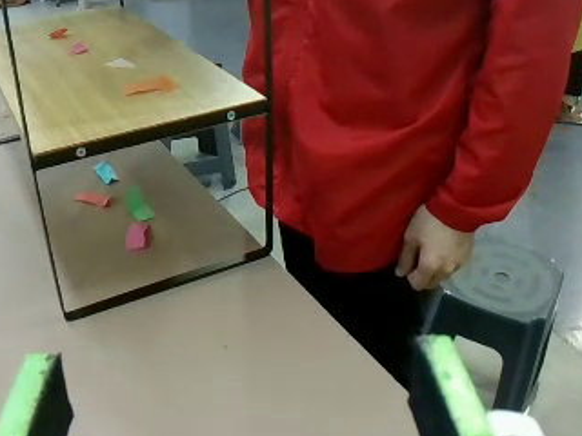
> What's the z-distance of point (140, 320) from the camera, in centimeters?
~54.7 cm
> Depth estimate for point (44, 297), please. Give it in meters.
~0.565 m
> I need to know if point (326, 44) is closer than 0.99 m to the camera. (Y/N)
Y
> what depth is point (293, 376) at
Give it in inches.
~19.6 in
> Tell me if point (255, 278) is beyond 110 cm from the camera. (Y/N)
N
